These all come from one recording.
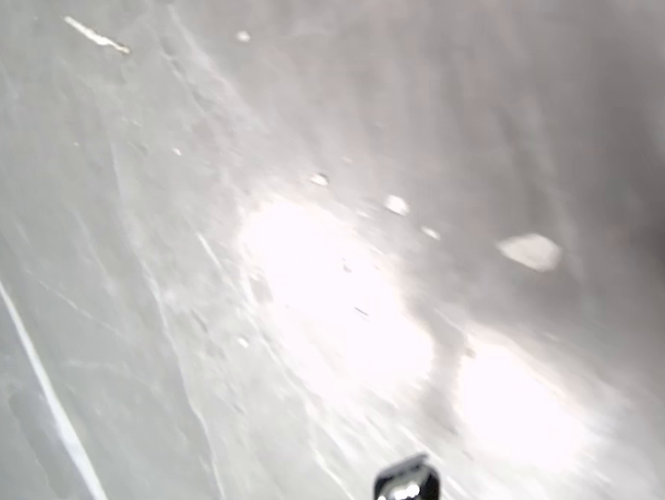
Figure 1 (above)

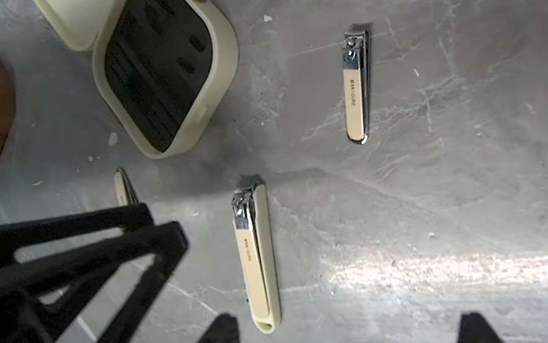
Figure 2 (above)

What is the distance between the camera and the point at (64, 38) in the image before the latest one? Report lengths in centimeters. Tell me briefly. Depth: 14.2 centimetres.
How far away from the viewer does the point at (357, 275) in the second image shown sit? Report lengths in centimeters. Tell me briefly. Estimated at 24.0 centimetres.
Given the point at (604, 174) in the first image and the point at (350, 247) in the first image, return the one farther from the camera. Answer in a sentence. That would be the point at (350, 247) in the first image.
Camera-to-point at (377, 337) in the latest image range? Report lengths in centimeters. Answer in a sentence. I'd say 24.0 centimetres.
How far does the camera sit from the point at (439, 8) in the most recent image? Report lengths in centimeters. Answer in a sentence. It's roughly 18.6 centimetres from the lens.
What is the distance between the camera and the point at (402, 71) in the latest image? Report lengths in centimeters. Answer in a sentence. It's roughly 20.2 centimetres from the lens.
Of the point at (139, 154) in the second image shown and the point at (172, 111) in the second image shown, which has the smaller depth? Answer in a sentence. The point at (172, 111) in the second image shown is in front.
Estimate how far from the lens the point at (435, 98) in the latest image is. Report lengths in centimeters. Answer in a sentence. It's roughly 19.5 centimetres from the lens.
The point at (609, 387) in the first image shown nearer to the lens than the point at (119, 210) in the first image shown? yes
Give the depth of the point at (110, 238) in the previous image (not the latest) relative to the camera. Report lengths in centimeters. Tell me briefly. 15.4 centimetres from the camera.
